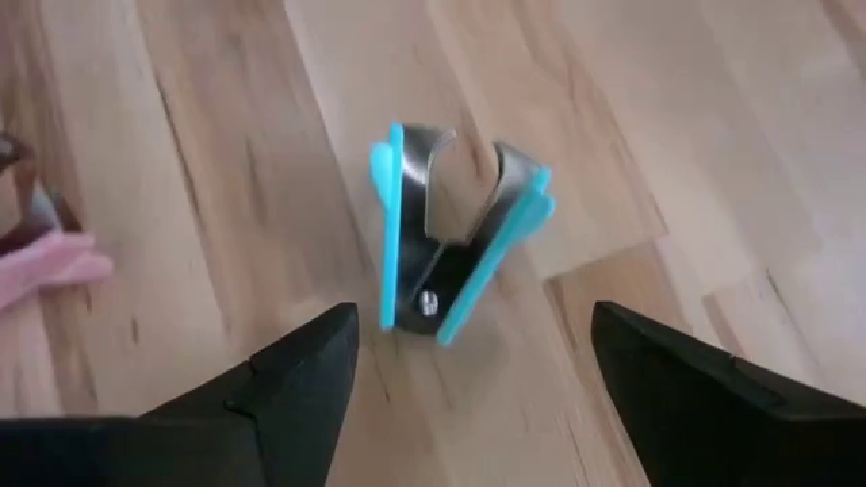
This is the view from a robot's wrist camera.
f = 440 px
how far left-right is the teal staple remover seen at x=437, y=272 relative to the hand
Left by 0.4 in
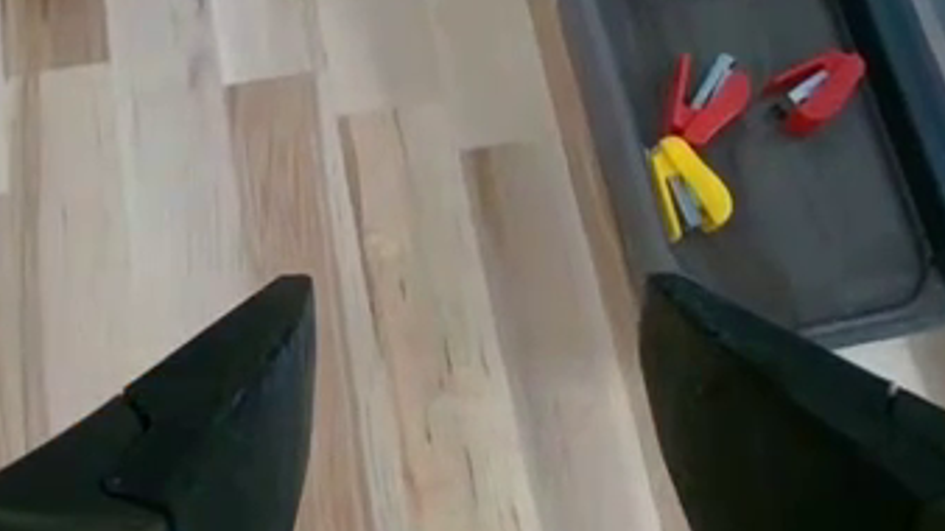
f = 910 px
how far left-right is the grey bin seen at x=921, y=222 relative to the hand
Right by 7.8 in
